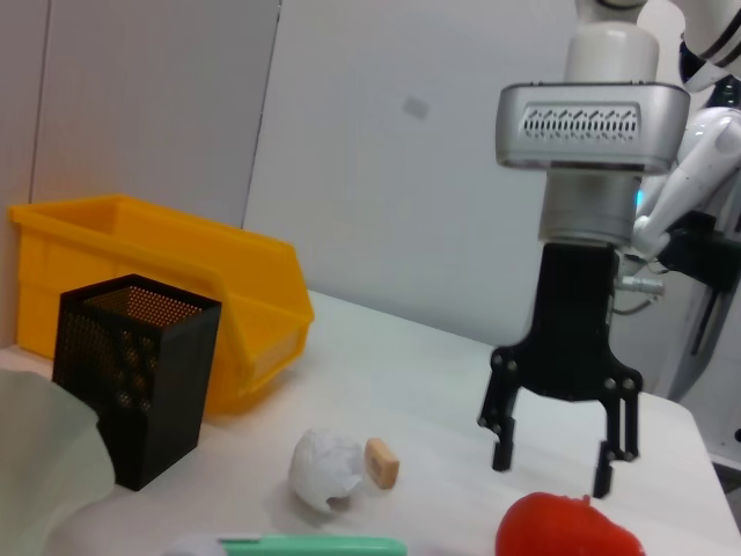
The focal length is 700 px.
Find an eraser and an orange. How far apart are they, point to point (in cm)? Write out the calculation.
Eraser: pixel (382, 463), depth: about 49.8 cm
Orange: pixel (566, 531), depth: about 39.4 cm
Gap in the image plane: about 10.0 cm
Depth gap = 49.8 - 39.4 = 10.4 cm
Total distance = sqrt(gap in the image plane^2 + depth gap^2) = sqrt(10.0^2 + 10.4^2) = 14.4 cm
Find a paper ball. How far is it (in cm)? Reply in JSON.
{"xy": [324, 468], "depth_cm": 44.7}
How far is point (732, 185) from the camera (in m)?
2.002
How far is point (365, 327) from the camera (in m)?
0.850
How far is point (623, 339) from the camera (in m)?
2.673
